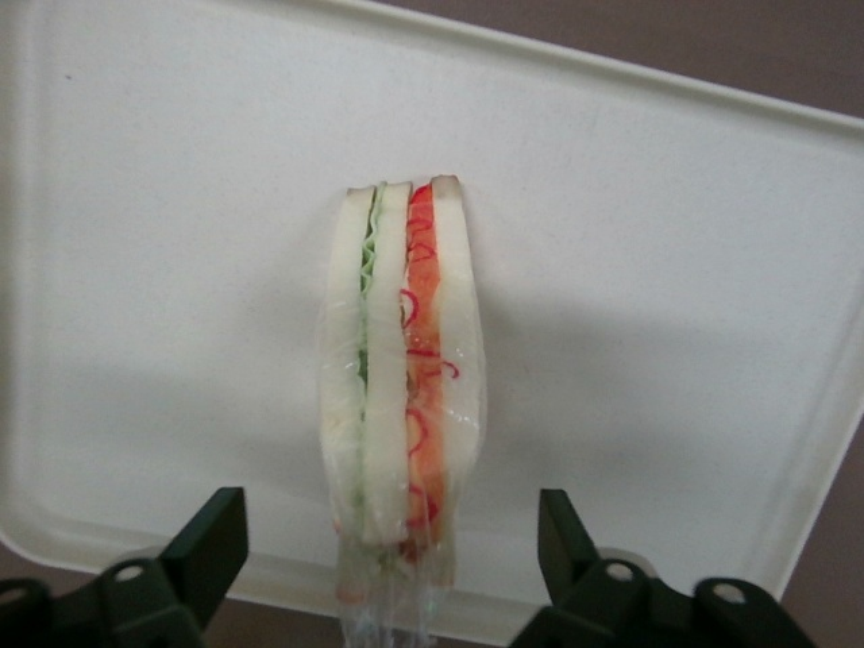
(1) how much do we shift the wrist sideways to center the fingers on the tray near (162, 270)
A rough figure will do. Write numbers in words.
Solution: Left by one hundred five millimetres.
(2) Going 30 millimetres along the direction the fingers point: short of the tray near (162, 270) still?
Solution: Yes.
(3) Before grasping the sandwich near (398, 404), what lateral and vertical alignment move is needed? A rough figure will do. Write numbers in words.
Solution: Right by one millimetre, then up by thirty-one millimetres.
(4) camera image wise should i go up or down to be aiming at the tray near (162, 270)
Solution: Up.
